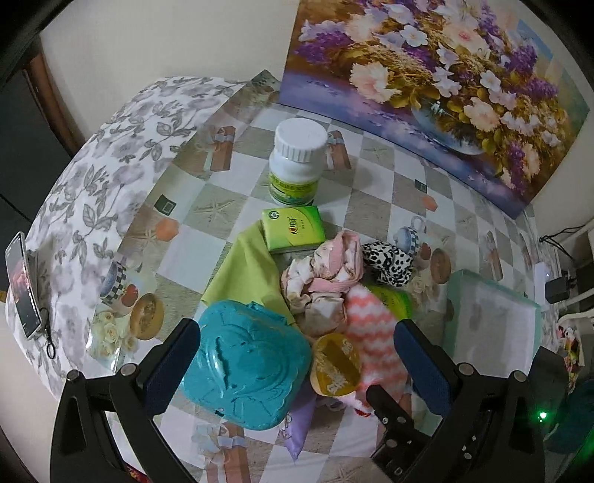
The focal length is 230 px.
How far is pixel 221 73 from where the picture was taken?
14.95 inches

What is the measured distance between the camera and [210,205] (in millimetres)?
264

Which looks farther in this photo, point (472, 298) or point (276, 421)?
point (472, 298)

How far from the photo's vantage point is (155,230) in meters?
0.23

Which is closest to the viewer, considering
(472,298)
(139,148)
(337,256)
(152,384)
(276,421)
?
(152,384)

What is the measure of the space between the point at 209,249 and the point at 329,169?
0.20 metres

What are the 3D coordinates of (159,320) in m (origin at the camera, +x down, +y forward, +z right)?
(0.070, 0.206, -0.146)

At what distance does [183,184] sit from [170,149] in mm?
100

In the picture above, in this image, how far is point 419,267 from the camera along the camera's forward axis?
27.2 cm

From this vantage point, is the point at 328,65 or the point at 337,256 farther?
the point at 328,65

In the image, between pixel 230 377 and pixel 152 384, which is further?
pixel 230 377

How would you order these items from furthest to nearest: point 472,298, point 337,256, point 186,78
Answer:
point 186,78 > point 472,298 > point 337,256

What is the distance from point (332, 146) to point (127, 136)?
1.250 ft

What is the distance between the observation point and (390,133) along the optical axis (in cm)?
34.3

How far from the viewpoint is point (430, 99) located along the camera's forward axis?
264 mm

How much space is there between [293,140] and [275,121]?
19.7 cm

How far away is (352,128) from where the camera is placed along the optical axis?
354mm

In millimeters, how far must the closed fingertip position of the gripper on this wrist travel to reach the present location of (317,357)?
44

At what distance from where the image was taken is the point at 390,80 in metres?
0.27

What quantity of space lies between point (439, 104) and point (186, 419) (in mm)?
566

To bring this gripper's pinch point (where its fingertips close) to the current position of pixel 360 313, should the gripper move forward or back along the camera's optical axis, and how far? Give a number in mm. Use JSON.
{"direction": "forward", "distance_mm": 55}

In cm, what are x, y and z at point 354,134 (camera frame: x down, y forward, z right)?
(-21.0, 34.8, 10.1)

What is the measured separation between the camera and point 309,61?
27.8cm

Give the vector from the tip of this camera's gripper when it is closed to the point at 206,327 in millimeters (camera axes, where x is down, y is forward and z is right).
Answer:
(13, 9, -60)

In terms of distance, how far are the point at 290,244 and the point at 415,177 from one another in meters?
0.26

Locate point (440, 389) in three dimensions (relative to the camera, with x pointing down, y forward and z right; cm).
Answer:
(5.0, 6.2, 5.4)

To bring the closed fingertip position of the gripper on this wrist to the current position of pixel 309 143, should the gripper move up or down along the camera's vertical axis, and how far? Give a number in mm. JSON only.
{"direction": "up", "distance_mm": 135}
